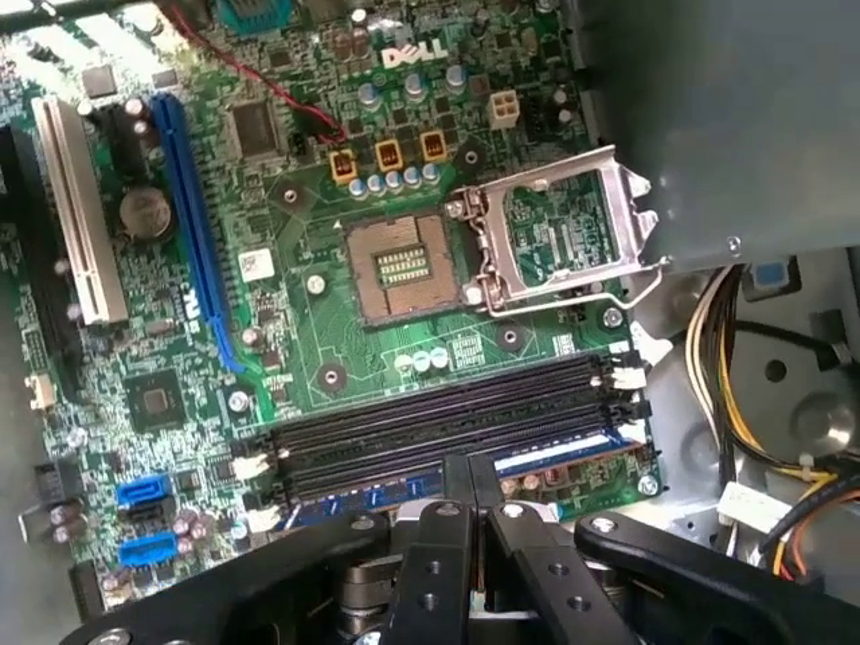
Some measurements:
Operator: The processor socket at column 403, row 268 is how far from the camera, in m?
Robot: Measured from the camera, the processor socket at column 403, row 268 is 0.217 metres away.
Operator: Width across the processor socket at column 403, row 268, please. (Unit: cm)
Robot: Edge to edge, the processor socket at column 403, row 268 spans 4.0 centimetres.
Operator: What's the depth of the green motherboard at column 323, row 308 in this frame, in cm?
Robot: The distance between the lens and the green motherboard at column 323, row 308 is 21.6 centimetres.
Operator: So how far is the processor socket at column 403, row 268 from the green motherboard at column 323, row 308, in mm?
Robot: The 3D distance between the processor socket at column 403, row 268 and the green motherboard at column 323, row 308 comes to 37 millimetres.
